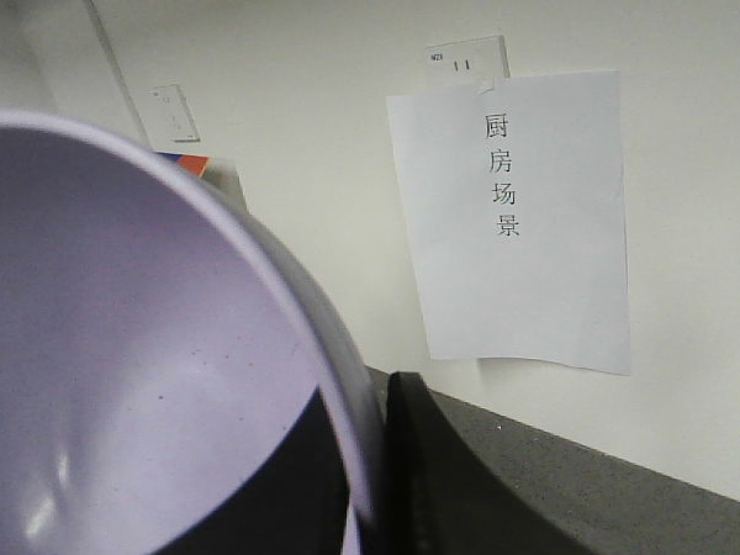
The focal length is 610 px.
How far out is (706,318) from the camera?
1.755 ft

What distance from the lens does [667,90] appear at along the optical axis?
1.548ft

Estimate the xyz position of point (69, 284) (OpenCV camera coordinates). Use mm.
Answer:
(-71, 2, 146)

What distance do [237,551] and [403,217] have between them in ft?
2.265

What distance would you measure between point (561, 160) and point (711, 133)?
127mm

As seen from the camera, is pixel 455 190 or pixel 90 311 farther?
pixel 455 190

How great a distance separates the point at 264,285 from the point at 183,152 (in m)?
0.961

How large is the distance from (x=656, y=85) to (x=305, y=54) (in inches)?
16.37

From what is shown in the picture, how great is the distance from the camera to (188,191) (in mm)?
96

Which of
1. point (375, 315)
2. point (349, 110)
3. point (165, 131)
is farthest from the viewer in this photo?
point (165, 131)

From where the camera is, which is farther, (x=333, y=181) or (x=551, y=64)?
(x=333, y=181)

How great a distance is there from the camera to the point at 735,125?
45.0cm

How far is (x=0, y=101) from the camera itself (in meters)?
1.232

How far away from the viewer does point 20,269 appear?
0.142 meters

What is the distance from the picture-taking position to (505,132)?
0.588 m

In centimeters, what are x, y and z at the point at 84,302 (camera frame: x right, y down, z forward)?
(-6.9, 0.6, 14.9)

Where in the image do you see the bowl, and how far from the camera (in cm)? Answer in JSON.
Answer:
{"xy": [127, 358], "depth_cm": 15.7}

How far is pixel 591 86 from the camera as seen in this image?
1.678 ft
